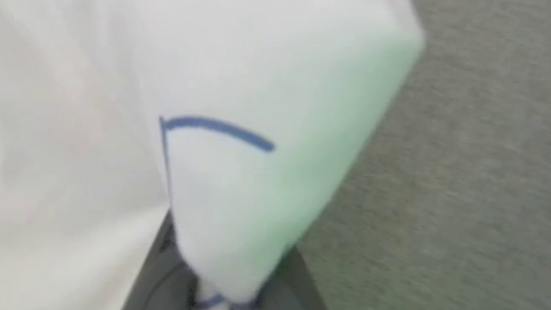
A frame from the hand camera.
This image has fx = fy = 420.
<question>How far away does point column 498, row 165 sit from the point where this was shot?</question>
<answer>5.3 inches</answer>
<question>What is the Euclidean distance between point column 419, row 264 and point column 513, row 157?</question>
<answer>1.7 inches</answer>
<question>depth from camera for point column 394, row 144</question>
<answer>5.3 inches</answer>
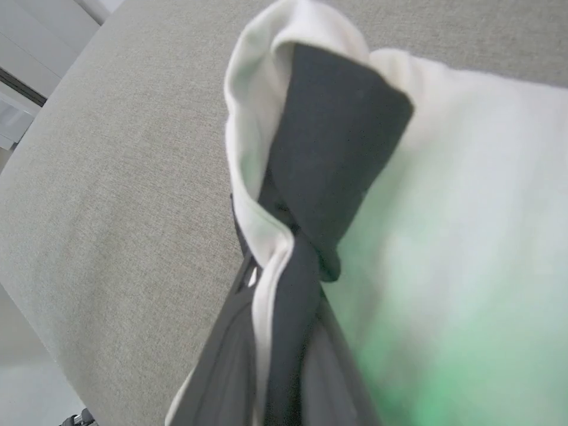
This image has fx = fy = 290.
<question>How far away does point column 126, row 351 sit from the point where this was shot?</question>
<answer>7.2 inches</answer>
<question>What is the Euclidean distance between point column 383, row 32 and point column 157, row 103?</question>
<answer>7.7 inches</answer>
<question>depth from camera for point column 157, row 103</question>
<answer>10.2 inches</answer>
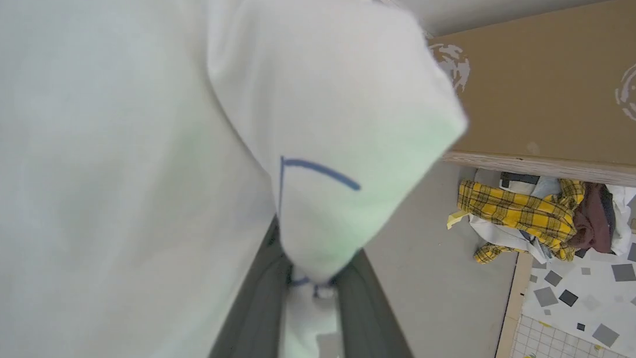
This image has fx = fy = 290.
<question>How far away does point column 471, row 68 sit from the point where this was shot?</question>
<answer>21.0 inches</answer>
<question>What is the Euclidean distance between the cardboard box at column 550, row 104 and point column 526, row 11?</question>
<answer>7.9 inches</answer>
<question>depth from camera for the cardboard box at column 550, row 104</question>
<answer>17.2 inches</answer>
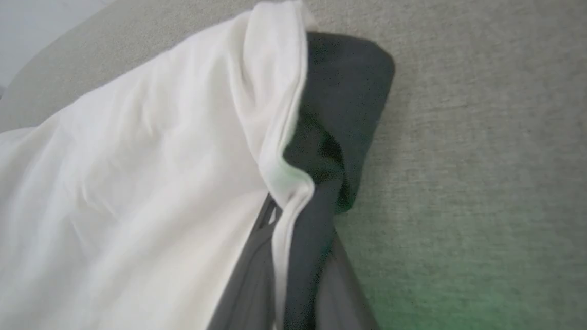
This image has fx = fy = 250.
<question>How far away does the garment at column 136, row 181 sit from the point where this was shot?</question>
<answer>4.9 inches</answer>
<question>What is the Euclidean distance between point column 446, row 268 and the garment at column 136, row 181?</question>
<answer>5.4 inches</answer>
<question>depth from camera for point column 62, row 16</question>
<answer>20.9 inches</answer>
